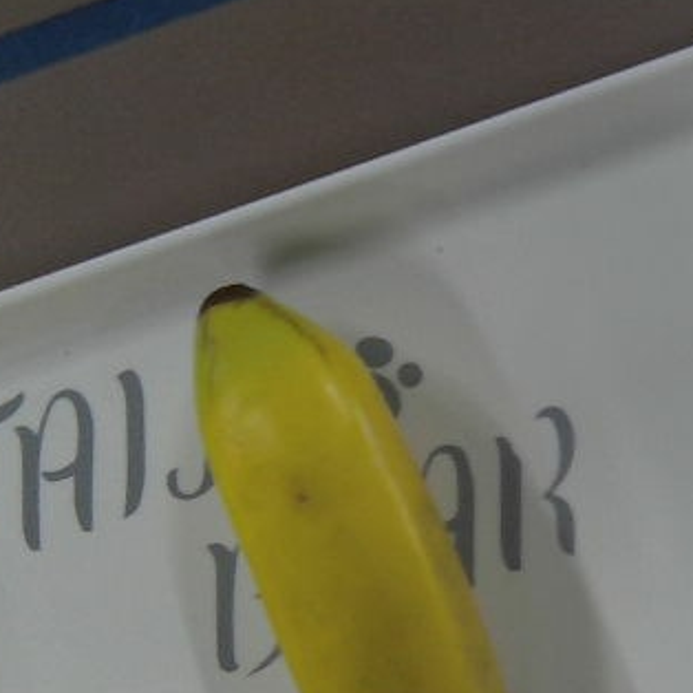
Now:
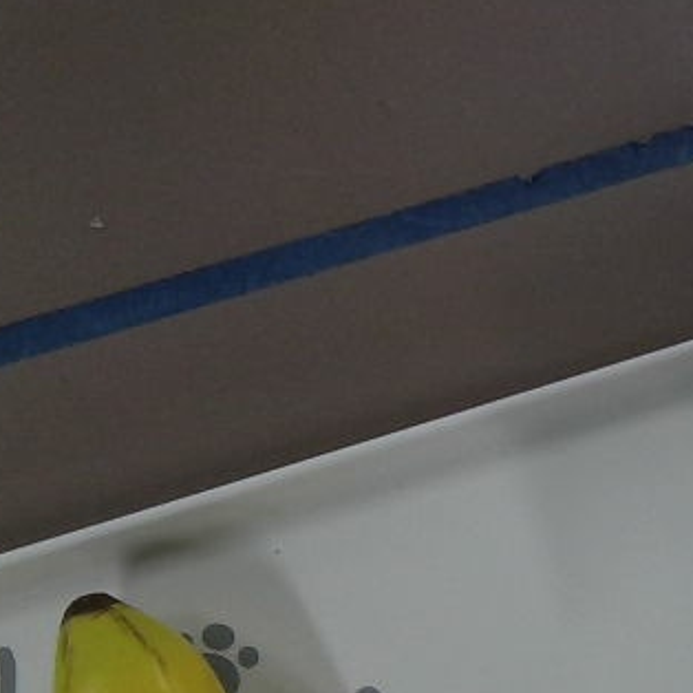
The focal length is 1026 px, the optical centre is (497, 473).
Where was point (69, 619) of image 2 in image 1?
[208, 309]
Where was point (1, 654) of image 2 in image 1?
[125, 378]
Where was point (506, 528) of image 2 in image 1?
out of view
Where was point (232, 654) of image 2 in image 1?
[391, 372]
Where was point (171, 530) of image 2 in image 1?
[313, 226]
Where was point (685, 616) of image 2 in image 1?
out of view
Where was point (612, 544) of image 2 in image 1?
out of view
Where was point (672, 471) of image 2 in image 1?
out of view
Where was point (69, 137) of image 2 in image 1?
out of view
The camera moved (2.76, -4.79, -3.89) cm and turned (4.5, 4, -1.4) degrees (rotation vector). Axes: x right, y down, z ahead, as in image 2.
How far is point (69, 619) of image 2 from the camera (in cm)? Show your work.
In image 1: (208, 309)
Lens distortion: small
Without the rotation = (208, 309) rotated by (-4.5, -4, 1.4) degrees = (135, 380)
Parallax in y = 380 - 619 = -239 px
Pixels from centre = 380 - 473 = -93 px
Depth = (focal length × move down - pixels from centre × move ahead) / parallax = (1026 × (-4.79) - (-93) × (-3.89)) / (-239) = (-4914.54 - 361.77) / (-239) = -5276.31 / (-239) = 22.1 cm
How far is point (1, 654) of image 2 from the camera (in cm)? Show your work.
In image 1: (125, 378)
Lens distortion: small
Without the rotation = (125, 378) rotated by (-4.5, -4, 1.4) degrees = (45, 447)
Parallax in y = 447 - 654 = -207 px
Pixels from centre = 447 - 473 = -26 px
Depth = (focal length × move down - pixels from centre × move ahead) / parallax = (1026 × (-4.79) - (-26) × (-3.89)) / (-207) = (-4914.54 - 101.14) / (-207) = -5015.68 / (-207) = 24.2 cm
